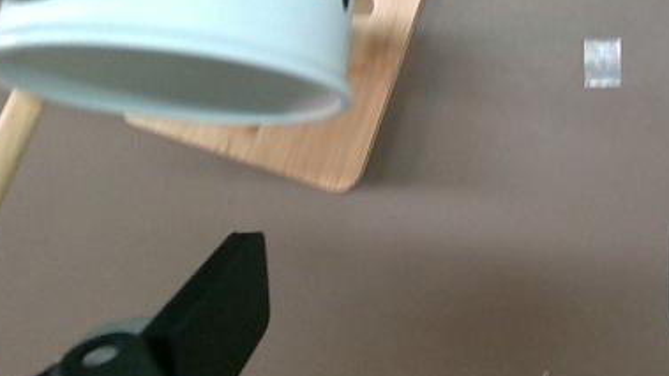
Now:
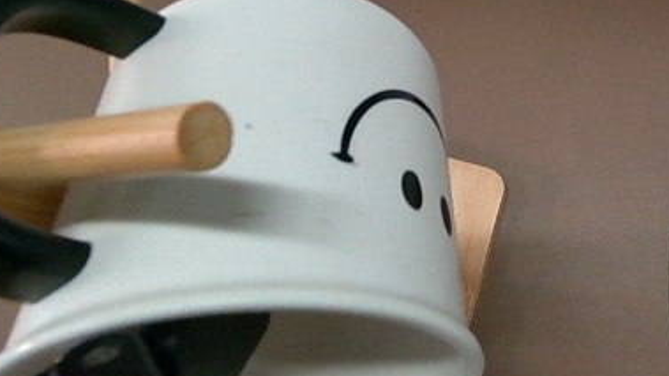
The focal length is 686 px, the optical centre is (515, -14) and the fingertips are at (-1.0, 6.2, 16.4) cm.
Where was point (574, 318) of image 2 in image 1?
[484, 80]
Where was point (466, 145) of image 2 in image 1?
out of view
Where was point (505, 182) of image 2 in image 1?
out of view
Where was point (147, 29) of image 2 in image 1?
out of view
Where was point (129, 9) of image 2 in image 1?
out of view
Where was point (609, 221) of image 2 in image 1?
[522, 3]
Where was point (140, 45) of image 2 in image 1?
out of view
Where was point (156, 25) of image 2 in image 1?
out of view
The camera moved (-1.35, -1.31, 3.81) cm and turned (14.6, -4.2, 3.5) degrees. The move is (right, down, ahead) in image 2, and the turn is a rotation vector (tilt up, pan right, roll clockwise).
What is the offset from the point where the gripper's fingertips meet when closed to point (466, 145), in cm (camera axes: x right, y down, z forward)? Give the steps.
In image 1: out of view, so can't triangulate
Depth by eye: about 42.6 cm
Right of the camera = (x - centre x) * depth / focal length = (466 - 515) * 42.6 / 686 = -3.0 cm
Down from the camera = (y - centre y) * depth / focal length = (145 - (-14)) * 42.6 / 686 = 9.9 cm
From the fingertips = (right, down, depth) - fingertips = (-3.0, 9.9, 42.6) - (-1.0, 6.2, 16.4) = (-2.0, 3.7, 26.2) cm
Is that point where the fingertips would close? no
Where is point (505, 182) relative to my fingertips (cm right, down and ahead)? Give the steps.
In image 1: out of view, so can't triangulate
Depth by eye: about 41.4 cm
Right of the camera = (x - centre x) * depth / focal length = (505 - 515) * 41.4 / 686 = -0.6 cm
Down from the camera = (y - centre y) * depth / focal length = (182 - (-14)) * 41.4 / 686 = 11.8 cm
From the fingertips = (right, down, depth) - fingertips = (-0.6, 11.8, 41.4) - (-1.0, 6.2, 16.4) = (0.4, 5.6, 25.0) cm
Is that point where the fingertips would close? no
